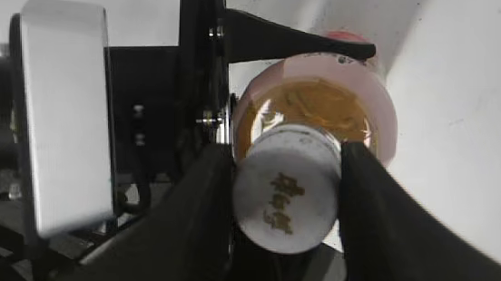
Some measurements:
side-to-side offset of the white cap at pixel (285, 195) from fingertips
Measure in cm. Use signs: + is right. -0.1
